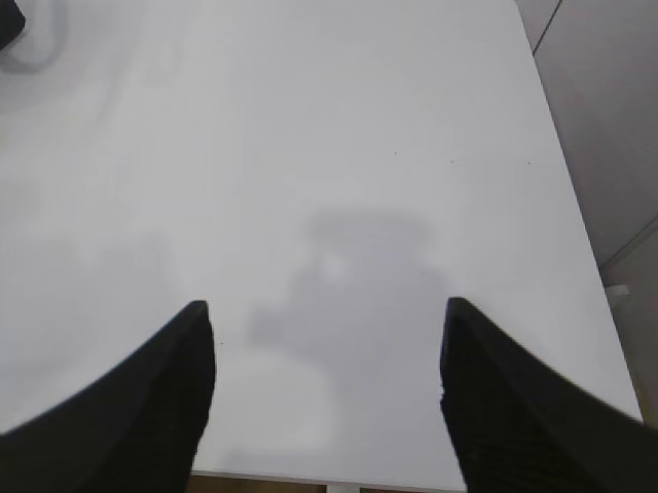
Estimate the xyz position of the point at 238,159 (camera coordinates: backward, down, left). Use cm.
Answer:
(-44.4, -6.0, 8.2)

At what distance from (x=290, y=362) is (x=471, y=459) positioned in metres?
0.259

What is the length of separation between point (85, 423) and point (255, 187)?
1.194 feet

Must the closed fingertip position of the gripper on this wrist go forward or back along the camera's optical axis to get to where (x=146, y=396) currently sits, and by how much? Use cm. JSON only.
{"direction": "back", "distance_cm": 4.3}

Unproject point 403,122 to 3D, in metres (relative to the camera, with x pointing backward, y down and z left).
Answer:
(-0.495, -0.104, -0.071)

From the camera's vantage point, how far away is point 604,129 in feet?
1.876

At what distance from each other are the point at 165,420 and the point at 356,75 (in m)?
0.484

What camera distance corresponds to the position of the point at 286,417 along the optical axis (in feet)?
1.073

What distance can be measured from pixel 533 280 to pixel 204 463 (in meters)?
0.278

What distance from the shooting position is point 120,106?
1.516ft

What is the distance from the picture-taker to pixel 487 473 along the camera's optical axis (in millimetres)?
90

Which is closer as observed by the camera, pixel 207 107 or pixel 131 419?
pixel 131 419

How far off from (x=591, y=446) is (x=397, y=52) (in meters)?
0.539

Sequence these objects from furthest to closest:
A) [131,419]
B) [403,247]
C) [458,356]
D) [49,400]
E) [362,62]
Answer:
[362,62]
[403,247]
[49,400]
[458,356]
[131,419]

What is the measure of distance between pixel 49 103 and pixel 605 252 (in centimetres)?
60.3

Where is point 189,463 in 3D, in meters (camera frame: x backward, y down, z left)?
(-0.101, 0.047, 0.028)

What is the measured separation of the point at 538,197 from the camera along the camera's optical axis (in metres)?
0.459

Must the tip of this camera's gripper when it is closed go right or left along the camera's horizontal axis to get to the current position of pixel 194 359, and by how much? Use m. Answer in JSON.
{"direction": "left", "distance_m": 0.026}

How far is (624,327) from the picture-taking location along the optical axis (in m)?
0.573

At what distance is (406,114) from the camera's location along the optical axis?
502mm

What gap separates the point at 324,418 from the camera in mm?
330

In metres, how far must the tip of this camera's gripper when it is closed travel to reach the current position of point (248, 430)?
0.229

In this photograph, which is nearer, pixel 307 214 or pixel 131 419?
pixel 131 419

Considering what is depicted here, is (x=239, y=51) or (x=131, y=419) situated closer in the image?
(x=131, y=419)

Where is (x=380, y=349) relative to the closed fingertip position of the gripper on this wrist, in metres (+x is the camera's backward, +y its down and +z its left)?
(-0.239, 0.061, -0.037)

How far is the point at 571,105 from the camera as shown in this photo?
61.8cm

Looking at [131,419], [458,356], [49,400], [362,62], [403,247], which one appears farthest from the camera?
[362,62]
